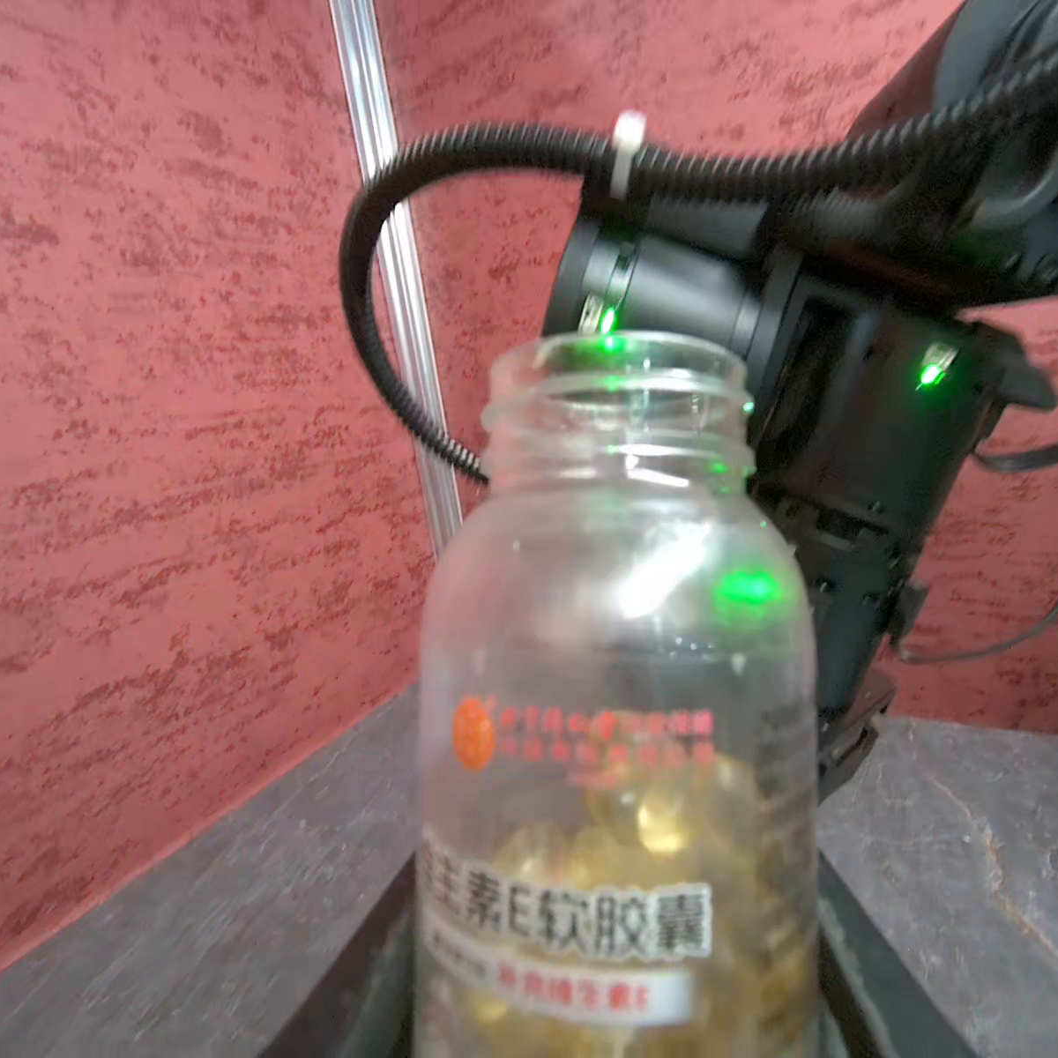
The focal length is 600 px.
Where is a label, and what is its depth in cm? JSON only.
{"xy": [575, 994], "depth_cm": 5.4}
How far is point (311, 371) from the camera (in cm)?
64.0
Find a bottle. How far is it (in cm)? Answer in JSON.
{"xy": [592, 879], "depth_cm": 5.4}
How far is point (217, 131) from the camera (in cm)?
54.9
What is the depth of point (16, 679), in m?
0.426
